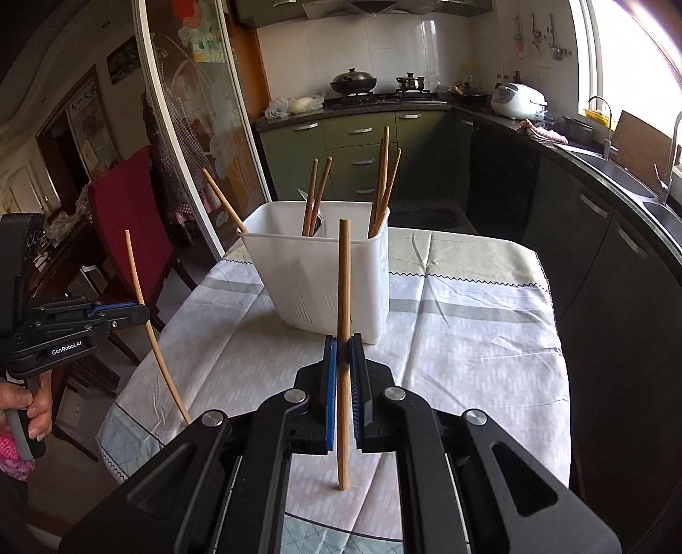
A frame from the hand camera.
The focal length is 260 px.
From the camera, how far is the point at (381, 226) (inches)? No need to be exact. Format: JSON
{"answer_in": 8}
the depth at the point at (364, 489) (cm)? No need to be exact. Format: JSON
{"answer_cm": 19}
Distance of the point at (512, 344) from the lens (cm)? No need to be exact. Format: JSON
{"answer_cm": 27}
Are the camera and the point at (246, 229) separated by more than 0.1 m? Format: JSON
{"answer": true}
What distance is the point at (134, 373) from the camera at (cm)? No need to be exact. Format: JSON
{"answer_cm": 31}
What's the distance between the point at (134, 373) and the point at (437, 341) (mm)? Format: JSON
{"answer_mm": 459}
